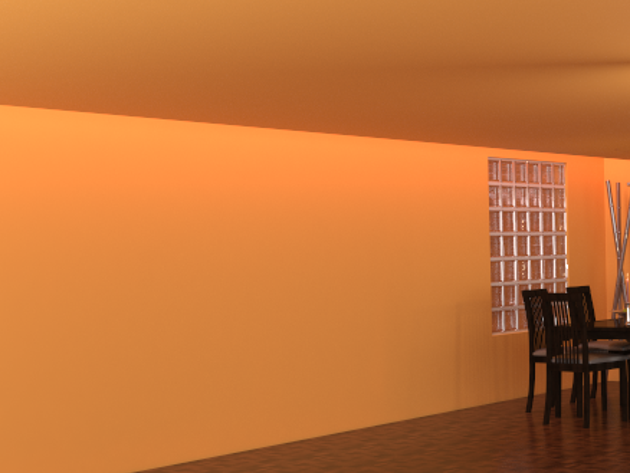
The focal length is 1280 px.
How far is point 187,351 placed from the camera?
6.66 metres

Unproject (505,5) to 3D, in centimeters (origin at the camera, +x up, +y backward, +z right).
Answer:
(63, -350, 52)

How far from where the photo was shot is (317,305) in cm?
745

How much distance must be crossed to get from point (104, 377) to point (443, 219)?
3013 mm

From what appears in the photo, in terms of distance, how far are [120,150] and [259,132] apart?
1018mm

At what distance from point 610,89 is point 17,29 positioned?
269 cm

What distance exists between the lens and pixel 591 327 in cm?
775

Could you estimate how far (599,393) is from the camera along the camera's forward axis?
9.23 m

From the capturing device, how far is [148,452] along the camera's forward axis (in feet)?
21.1

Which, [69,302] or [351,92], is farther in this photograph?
[69,302]

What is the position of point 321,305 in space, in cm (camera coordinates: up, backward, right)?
(-41, -748, 4)

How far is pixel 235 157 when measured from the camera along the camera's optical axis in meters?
6.99

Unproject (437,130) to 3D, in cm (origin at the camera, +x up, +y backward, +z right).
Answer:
(57, -689, 66)

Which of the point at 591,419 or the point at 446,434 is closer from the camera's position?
the point at 446,434

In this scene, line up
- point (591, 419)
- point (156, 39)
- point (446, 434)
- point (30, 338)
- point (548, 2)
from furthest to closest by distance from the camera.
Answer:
point (591, 419) → point (446, 434) → point (30, 338) → point (156, 39) → point (548, 2)

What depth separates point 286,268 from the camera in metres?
7.27

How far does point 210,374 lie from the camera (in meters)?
6.78

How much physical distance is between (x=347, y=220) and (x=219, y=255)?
1.10 meters

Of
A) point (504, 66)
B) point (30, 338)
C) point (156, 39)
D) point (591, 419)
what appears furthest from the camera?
point (591, 419)

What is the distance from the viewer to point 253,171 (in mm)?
7092

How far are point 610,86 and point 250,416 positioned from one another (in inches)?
111

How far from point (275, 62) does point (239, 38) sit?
0.50 metres

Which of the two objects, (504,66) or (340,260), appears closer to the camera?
(504,66)
